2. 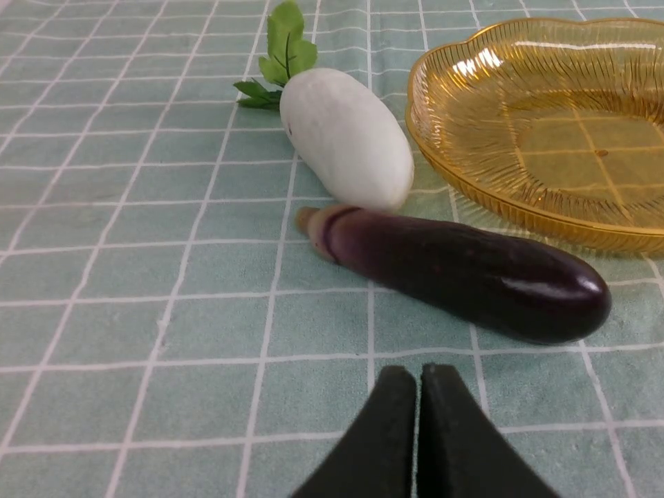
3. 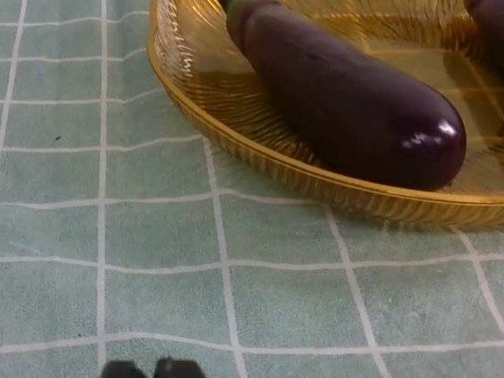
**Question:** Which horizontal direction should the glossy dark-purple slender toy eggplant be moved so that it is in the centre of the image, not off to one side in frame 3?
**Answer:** left

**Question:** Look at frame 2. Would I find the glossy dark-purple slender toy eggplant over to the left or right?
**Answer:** right

